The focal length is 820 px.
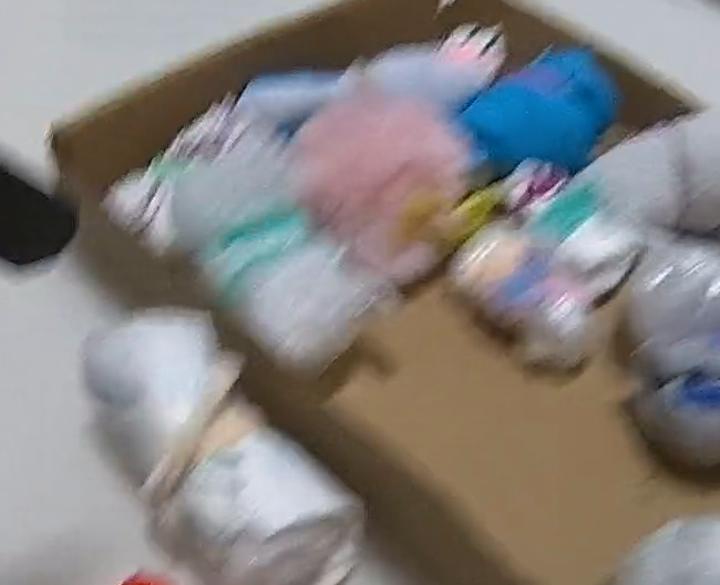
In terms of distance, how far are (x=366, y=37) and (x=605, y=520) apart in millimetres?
227

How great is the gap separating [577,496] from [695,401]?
47 mm

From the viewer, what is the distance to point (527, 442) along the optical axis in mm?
250

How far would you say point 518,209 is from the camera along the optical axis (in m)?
0.282

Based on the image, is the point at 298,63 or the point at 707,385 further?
the point at 298,63

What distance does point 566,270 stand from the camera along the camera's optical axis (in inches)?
10.53

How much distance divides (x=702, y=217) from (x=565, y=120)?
0.062 metres

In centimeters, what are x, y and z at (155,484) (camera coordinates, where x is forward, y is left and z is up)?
(21.8, 5.6, -5.2)

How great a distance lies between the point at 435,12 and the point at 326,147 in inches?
6.30

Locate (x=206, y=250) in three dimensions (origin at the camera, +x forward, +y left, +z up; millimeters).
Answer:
(245, 45, 13)

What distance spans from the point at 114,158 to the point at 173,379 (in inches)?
4.12

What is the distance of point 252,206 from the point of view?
0.249m

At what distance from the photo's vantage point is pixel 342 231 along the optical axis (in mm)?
253

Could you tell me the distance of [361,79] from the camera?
0.958 ft

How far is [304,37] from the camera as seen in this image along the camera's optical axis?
33.4 centimetres

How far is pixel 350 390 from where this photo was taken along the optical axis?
0.825 ft

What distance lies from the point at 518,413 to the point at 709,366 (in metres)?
0.063

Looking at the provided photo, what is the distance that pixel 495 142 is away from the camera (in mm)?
290

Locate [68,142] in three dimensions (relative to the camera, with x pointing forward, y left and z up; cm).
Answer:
(27.9, 10.1, 5.6)
